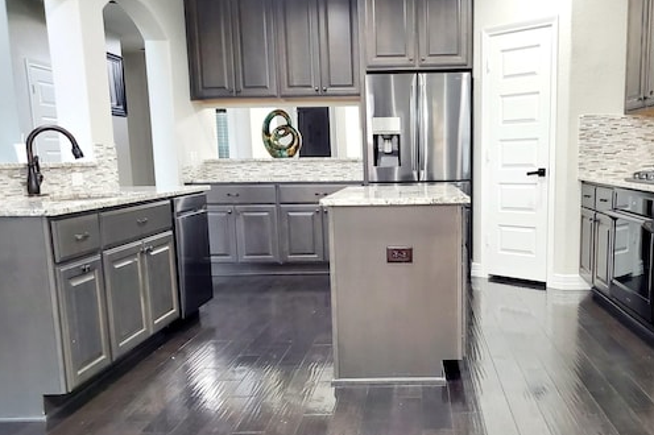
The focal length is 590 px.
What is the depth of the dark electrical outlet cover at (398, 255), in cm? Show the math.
Edges: (386, 254), (413, 254)
Physical span ≈ 12.6 cm
Span in pixels = 413 - 386 = 27 px
Depth = focal length × physical span / span in pixels = 590 × 12.6 / 27 = 275.3 cm
